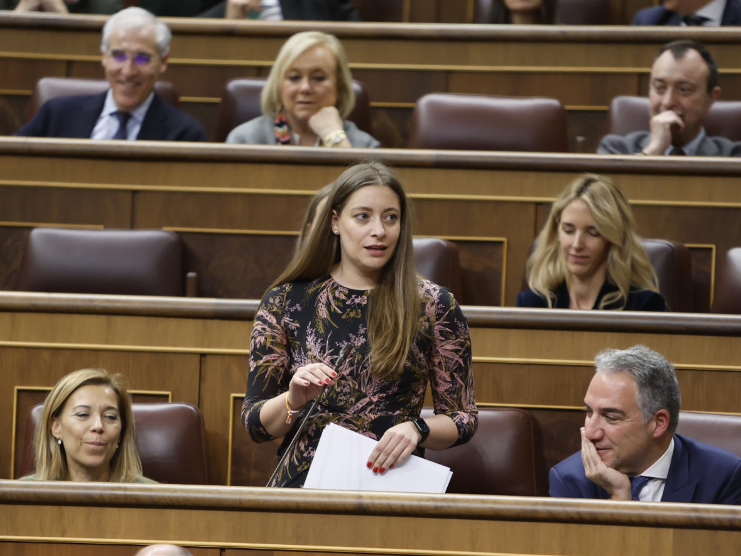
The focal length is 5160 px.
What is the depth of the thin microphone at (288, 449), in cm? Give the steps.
Opposite edges: (350, 343), (266, 484)
Real span parallel to the image plane: about 33.5 cm
Span in the image = sqrt((350 - 266)^2 + (484 - 343)^2) = 164 px
Distance = focal length * real span / span in the image = 5160 * 33.5 / 164 = 1054.0 cm
